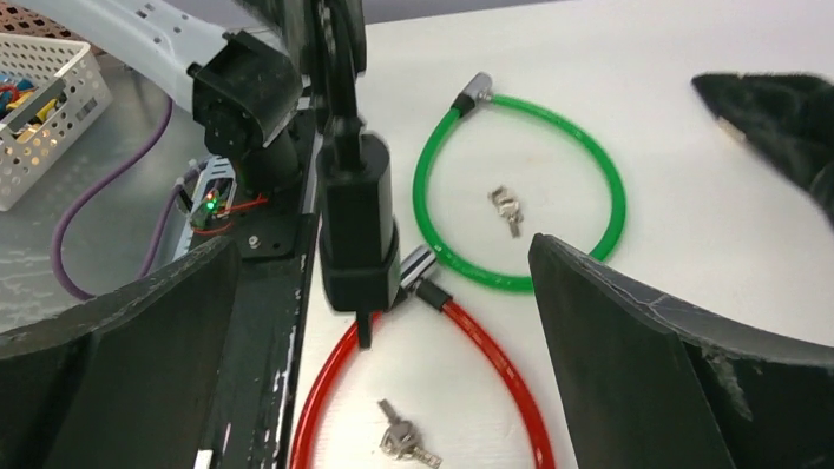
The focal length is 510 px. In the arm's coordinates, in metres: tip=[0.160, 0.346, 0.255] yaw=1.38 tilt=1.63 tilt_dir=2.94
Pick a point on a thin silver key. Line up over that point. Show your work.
Thin silver key: at (400, 440)
Going straight down, the gripper lands at: (393, 288)
Error right in the picture ≈ -0.020 m
Error up in the picture ≈ 0.015 m, after correcting for the viewing angle (in raw pixels, the point is below the landing spot)
Picture right, in the arm's axes = (cos(yaw), sin(yaw)) = (cos(1.38), sin(1.38)) = (0.190, 0.982)
Picture up, in the arm's axes = (-sin(yaw), cos(yaw)) = (-0.982, 0.190)
Move = error right × picture right + error up × picture up = -0.020 × (0.190, 0.982) + 0.015 × (-0.982, 0.190) = (-0.019, -0.017) m
Target = tip + move = (0.160, 0.346) + (-0.019, -0.017) = (0.141, 0.329) m
Length of the move = √((-0.019)² + (-0.017)²) = 0.025 m
Lined up to begin with (within 0.02 m)? 0.025 ≥ 0.02, so no
